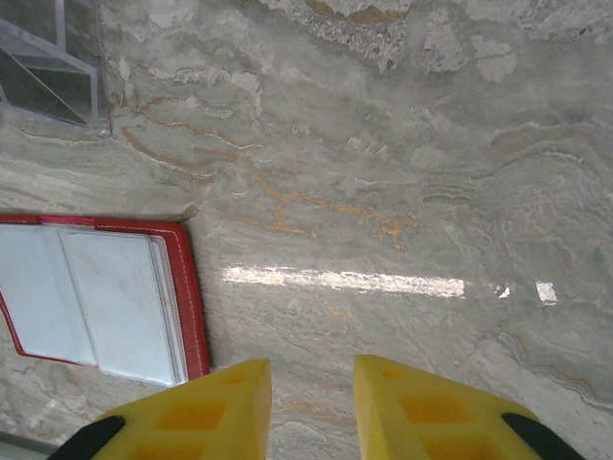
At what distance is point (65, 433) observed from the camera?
0.983ft

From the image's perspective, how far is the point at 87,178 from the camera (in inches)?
7.85

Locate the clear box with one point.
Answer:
(54,73)

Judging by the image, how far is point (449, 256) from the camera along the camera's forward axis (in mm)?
153

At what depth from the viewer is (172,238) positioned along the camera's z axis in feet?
0.617

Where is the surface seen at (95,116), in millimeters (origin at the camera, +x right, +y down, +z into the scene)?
(-102, -55, 183)

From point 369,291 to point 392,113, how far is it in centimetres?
7.7

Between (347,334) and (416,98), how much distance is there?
0.360 feet

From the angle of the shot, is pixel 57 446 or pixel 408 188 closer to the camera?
pixel 408 188

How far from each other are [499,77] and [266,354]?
16.5cm

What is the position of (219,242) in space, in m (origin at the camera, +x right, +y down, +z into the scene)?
(-0.042, 0.006, 0.187)

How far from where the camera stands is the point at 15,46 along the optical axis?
0.141 m

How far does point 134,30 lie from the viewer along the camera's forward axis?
0.531ft

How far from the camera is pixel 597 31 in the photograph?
0.377 ft

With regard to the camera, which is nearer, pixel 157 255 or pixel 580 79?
pixel 580 79

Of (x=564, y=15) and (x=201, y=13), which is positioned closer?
(x=564, y=15)

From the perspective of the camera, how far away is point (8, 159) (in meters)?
0.213

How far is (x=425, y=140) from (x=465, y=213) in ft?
0.106
